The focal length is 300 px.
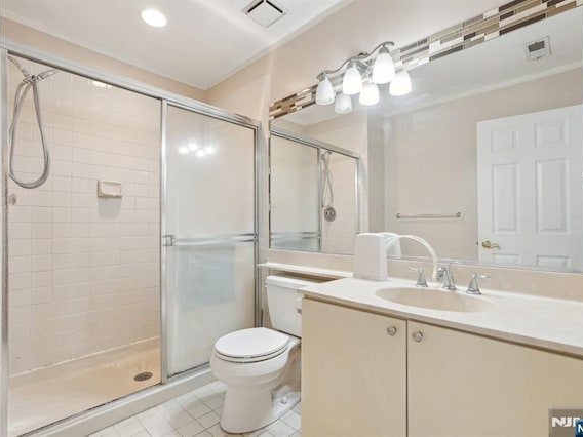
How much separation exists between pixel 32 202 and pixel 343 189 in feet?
6.89

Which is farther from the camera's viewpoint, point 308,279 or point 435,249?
point 308,279

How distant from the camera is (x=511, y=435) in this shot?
801 millimetres

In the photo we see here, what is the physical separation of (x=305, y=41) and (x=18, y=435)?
2.69 m

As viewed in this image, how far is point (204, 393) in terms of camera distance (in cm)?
188

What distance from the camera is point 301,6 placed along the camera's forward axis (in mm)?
1848

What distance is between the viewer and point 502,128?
1306mm

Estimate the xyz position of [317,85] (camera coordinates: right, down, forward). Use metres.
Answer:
(0.17, -0.86, 1.93)

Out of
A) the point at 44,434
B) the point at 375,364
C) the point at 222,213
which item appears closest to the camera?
the point at 375,364

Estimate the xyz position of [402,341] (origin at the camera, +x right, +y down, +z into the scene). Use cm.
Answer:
(37, 41, 99)

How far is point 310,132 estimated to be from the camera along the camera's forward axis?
6.59 ft

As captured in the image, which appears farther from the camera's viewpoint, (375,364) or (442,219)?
(442,219)

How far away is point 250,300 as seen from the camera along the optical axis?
7.54ft

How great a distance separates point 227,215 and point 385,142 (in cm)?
118

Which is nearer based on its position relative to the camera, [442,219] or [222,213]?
[442,219]

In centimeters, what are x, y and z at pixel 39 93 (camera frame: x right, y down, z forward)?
(-170, -84, 198)

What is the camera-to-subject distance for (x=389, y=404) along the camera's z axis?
39.8 inches

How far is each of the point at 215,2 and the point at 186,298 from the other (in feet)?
6.08

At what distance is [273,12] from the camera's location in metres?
1.89

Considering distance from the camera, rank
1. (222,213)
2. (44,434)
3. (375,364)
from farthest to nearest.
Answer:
(222,213) → (44,434) → (375,364)

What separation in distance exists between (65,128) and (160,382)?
1891 millimetres

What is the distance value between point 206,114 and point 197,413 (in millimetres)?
1862

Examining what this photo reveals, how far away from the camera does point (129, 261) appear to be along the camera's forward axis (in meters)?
2.49
